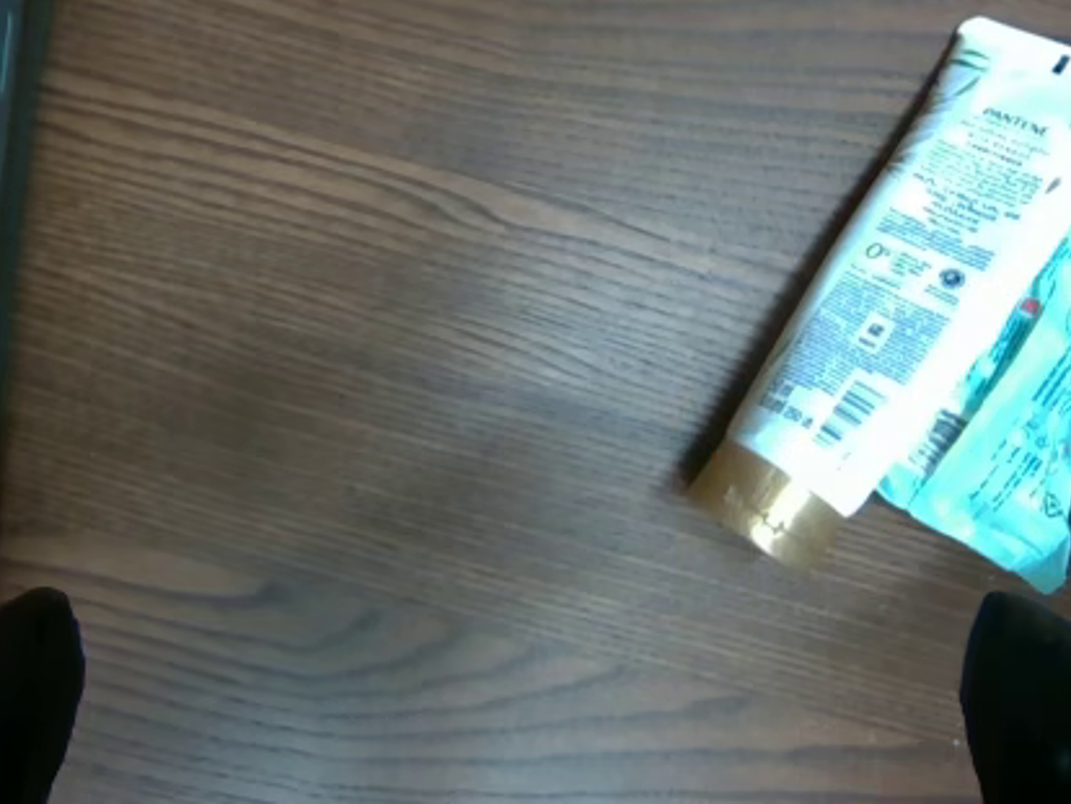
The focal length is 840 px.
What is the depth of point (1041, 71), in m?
0.295
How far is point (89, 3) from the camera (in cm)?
30.7
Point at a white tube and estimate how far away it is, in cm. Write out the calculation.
Location: (1041, 115)
Edges: (851, 222), (993, 335)
Size in the image = sqrt((993 - 851)**2 + (335 - 222)**2) = 181 px
Real size ~ 6.0 cm
Distance = focal length * real size / size in the image = 840 * 6.0 / 181 = 27.8 cm
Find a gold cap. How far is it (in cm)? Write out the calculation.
Location: (743, 489)
Edges: (707, 467), (828, 547)
Size in the image = sqrt((828 - 707)**2 + (547 - 467)**2) = 145 px
Real size ~ 4.6 cm
Distance = focal length * real size / size in the image = 840 * 4.6 / 145 = 26.6 cm
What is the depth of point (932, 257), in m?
0.285
